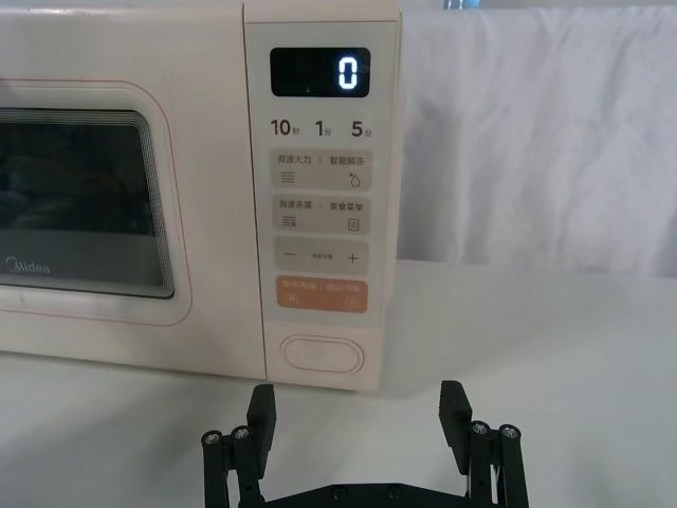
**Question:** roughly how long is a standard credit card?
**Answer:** A standard credit card is about 8.6 cm long.

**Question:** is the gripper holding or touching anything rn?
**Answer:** No, the jaws are open and nothing is between them.

**Question:** Now determine: the point at (434,168) or the point at (179,257), which is farther from the camera?
**Answer:** The point at (434,168)

**Question:** Estimate how far from the lens the button at (321,354) is. Report lengths in millimeters. Roughly is fine.
**Answer:** About 284 millimeters

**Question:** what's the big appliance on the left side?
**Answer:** a microwave oven

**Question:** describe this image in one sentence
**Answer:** A pale pink Midea microwave with a lit digital display sits on a white surface in front of a white cloth, with black gripper jaws at the bottom of the frame.

**Question:** How far is the point at (179,257) located from the button at (321,354), in millimeters? Roughly is fine.
**Answer:** About 114 millimeters

